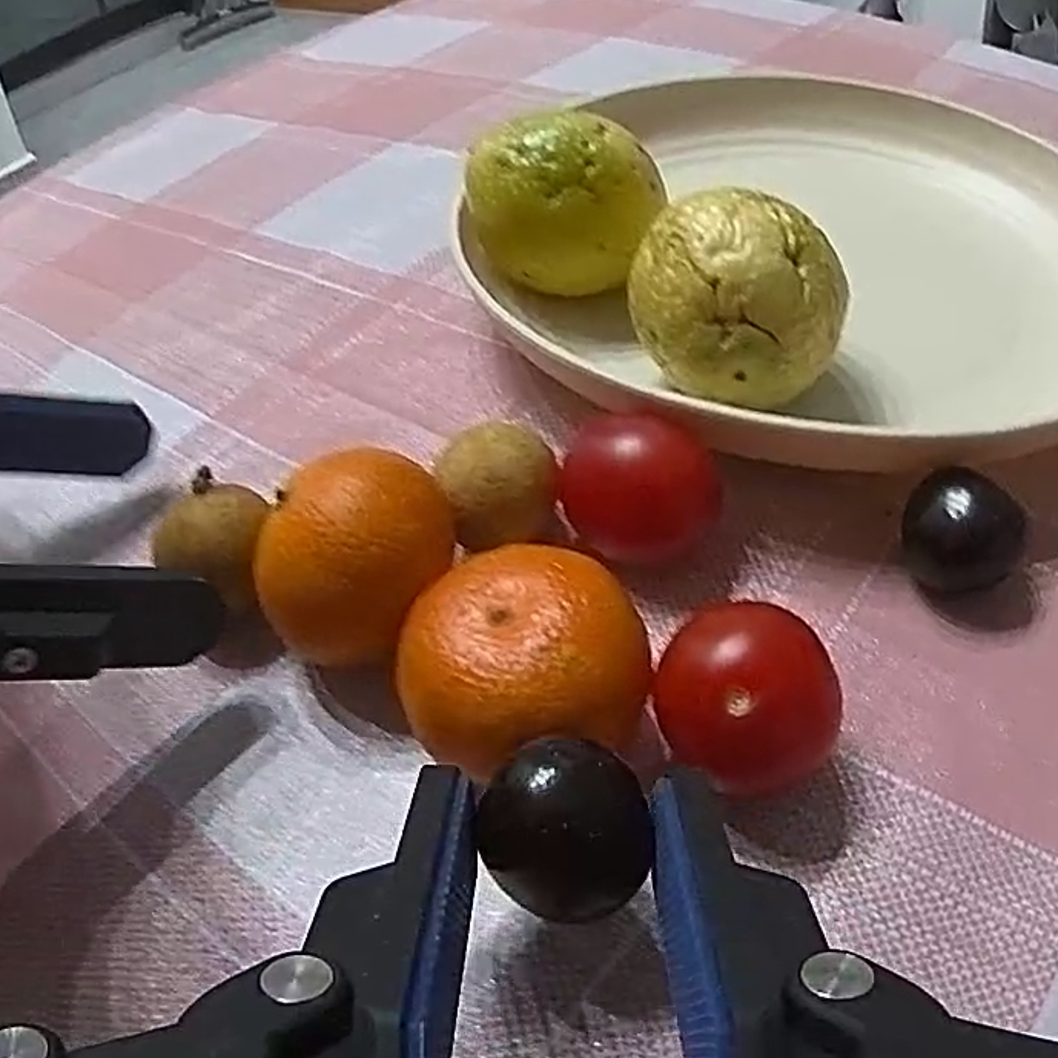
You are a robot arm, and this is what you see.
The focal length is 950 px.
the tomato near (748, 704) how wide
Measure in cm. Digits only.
2.6

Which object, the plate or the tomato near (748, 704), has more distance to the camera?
plate

